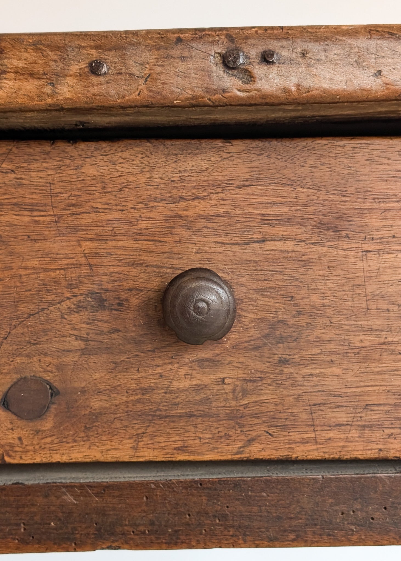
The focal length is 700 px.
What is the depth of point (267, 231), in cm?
30.1
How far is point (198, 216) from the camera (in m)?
0.30
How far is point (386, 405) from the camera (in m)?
0.30
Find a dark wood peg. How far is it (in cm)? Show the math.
Location: (198, 306)
Endpoints: (183, 272), (214, 340)
Apparent span = sqrt((214 - 183)**2 + (340 - 272)**2) = 75 px
Physical span ~ 3.0 cm
Depth = focal length * physical span / apparent span = 700 * 3.0 / 75 = 28.0 cm
